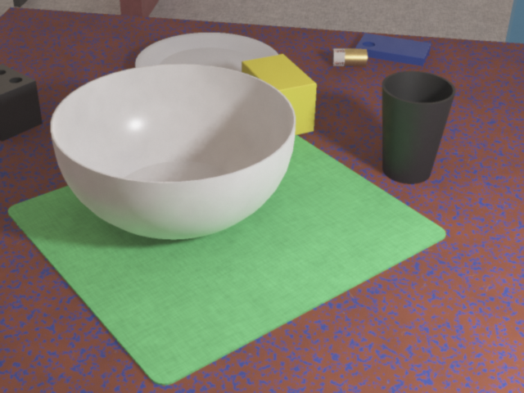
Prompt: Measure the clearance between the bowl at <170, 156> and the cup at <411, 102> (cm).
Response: 11.0 cm

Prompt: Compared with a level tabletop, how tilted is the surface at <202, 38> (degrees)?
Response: 24°

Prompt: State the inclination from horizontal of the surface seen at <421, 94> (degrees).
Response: 84°

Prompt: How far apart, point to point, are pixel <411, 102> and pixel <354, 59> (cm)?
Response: 33.5 cm

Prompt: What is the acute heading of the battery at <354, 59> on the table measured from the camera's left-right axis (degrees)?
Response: 1°

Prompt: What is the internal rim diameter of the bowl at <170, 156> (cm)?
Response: 25.2 cm

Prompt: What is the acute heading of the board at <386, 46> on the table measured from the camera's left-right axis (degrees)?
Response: 20°

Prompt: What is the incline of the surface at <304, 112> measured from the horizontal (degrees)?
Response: 90°

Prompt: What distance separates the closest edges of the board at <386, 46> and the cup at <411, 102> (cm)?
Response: 27.1 cm

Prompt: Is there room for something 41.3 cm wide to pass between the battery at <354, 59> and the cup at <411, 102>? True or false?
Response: False

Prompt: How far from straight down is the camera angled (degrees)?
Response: 56°

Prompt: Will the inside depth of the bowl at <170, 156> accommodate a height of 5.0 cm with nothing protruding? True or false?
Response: True

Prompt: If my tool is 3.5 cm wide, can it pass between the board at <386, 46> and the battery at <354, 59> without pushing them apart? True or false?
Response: False

